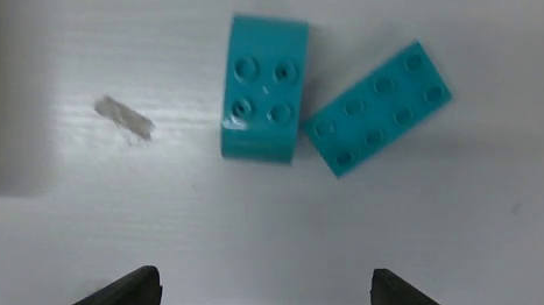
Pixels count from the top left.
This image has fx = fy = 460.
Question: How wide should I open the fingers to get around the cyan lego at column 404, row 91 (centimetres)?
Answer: 2.9

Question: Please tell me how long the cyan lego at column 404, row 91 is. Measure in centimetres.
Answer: 6.2

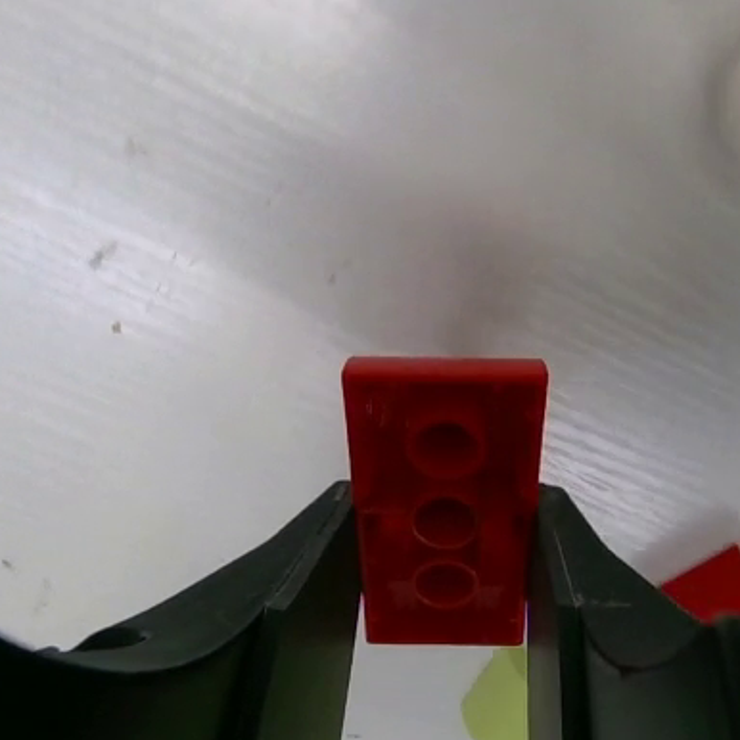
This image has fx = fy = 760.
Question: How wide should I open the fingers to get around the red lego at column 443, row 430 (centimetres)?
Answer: 3.2

